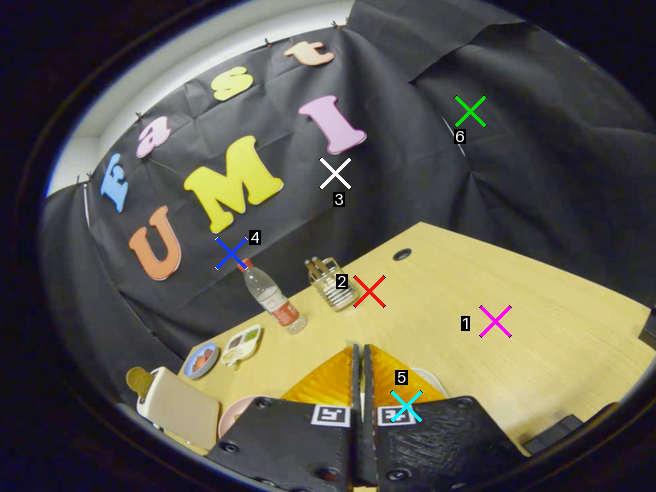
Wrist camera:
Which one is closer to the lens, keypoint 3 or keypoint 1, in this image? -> Keypoint 1
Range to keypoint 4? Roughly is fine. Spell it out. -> Eight hundred forty-four millimetres
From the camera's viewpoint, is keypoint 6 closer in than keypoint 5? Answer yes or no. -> No
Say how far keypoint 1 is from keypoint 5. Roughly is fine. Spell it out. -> Two hundred sixty-two millimetres
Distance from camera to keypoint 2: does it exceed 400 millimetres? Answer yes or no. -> Yes
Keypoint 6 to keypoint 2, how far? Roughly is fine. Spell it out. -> Seven hundred ninety-six millimetres
